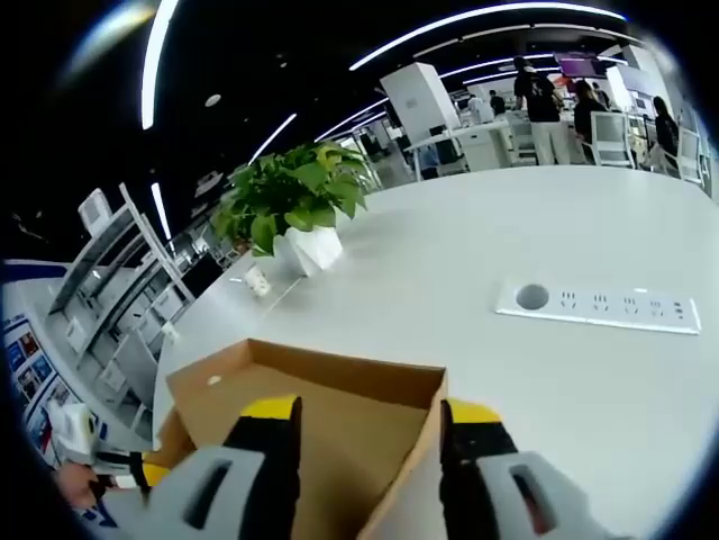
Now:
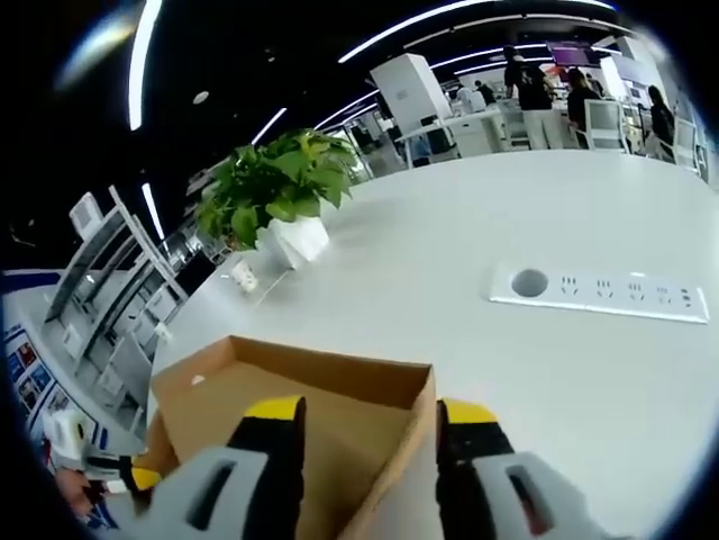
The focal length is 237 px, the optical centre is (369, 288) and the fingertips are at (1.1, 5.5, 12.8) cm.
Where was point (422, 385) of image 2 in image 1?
[437, 387]
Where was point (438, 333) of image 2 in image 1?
[447, 342]
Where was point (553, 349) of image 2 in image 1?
[552, 358]
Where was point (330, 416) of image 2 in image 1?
[348, 417]
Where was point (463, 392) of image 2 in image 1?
[469, 395]
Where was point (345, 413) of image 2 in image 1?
[362, 414]
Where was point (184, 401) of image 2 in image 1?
[201, 399]
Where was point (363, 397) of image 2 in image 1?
[382, 398]
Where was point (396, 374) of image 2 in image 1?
[413, 376]
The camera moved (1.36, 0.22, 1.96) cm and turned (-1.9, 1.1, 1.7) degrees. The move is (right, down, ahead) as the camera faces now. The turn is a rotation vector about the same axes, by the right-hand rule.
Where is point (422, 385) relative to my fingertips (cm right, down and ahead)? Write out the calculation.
Same point in image 1: (437, 387)
Lens distortion: too large to triangulate
Depth by eye ≈ 14.1 cm
Right of the camera ≈ 3.4 cm
Down from the camera ≈ 6.2 cm
Offset = (right, down, depth) - fingertips = (3.4, 6.2, 14.1) - (1.1, 5.5, 12.8) = (2.3, 0.7, 1.3) cm
Between the fingers? maybe
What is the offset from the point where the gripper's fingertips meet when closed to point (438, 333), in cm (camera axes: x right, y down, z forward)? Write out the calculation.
Same point in image 1: (447, 342)
Lens distortion: small
With the camera's turn undone = (447, 342) rotated by (1.9, -1.1, -1.7) degrees = (443, 331)
Shift in x = 443 - 438 = 5 px, too small to triangulate
Depth by eye ≈ 21.9 cm
Right of the camera ≈ 6.6 cm
Down from the camera ≈ 4.3 cm
Offset = (right, down, depth) - fingertips = (6.6, 4.3, 21.9) - (1.1, 5.5, 12.8) = (5.5, -1.2, 9.1) cm
Between the fingers? no
